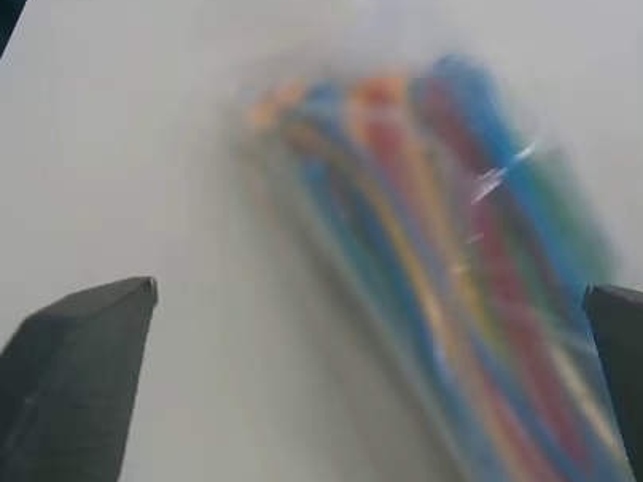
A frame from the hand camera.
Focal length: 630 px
Seen from the camera, which is farther off, the spot at (624, 328) or the spot at (10, 444)?
spot at (624, 328)
Which object has the greater depth, the spot at (116, 347) or the spot at (5, 396)?
spot at (116, 347)
Give the 3D distance separating the spot at (624, 328) and the spot at (626, 423). Answer in meters. Digits only.
0.013
